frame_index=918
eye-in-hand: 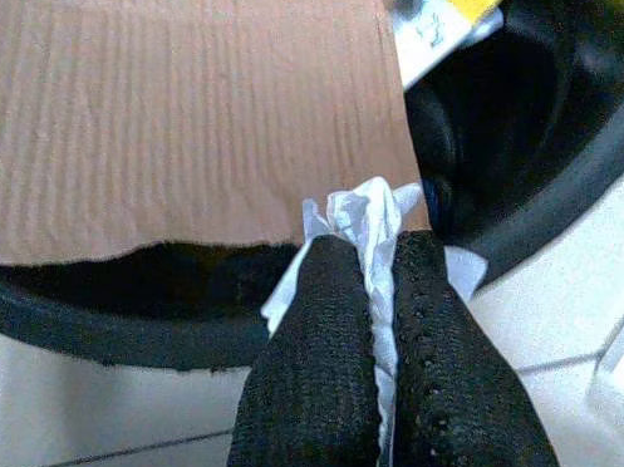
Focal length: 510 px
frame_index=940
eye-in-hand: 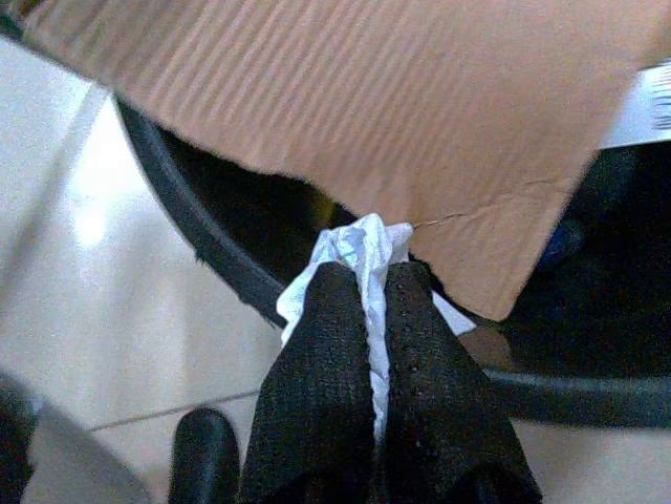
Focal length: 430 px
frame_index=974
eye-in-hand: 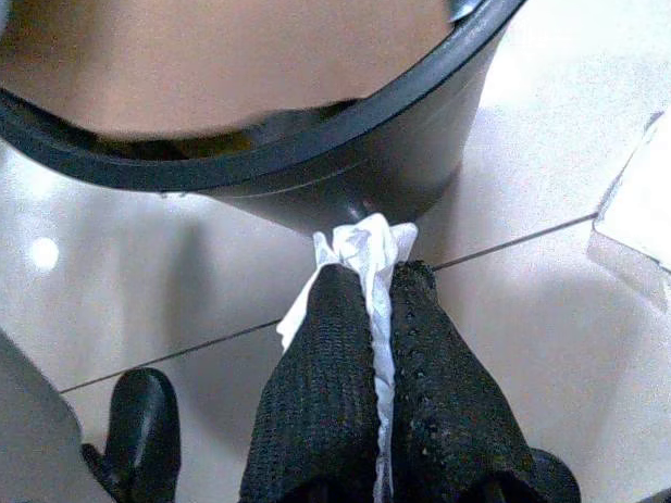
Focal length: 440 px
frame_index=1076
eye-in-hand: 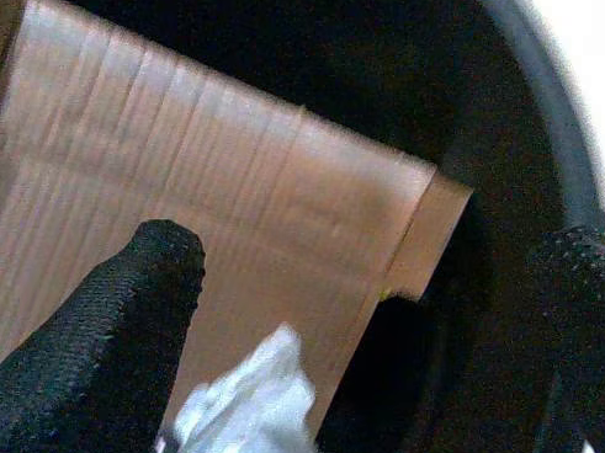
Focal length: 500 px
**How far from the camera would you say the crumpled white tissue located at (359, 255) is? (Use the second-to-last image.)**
roughly 9.4 centimeters

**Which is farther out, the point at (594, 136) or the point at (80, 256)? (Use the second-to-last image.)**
the point at (80, 256)

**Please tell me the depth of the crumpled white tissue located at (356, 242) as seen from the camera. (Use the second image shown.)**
roughly 9.5 centimeters

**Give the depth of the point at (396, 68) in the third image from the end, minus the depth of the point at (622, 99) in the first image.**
2.6 centimeters

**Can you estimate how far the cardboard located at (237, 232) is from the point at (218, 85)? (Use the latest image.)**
roughly 6.6 centimeters

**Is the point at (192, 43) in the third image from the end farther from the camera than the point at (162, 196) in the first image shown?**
nope

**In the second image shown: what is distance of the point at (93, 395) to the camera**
roughly 49.8 centimeters

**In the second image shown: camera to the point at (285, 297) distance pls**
roughly 9.1 centimeters

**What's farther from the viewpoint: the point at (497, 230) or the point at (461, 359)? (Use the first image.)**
the point at (497, 230)

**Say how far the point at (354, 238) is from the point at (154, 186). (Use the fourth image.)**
roughly 9.2 centimeters

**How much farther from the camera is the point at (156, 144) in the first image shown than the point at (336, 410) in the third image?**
11.0 centimeters

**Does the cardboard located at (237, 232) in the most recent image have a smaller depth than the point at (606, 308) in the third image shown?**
yep

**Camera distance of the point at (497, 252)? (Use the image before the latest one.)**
roughly 40.8 centimeters

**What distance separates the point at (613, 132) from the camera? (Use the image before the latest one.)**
roughly 38.8 centimeters

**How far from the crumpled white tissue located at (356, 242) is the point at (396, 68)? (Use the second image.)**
roughly 8.1 centimeters

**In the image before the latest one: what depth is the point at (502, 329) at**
roughly 39.7 centimeters

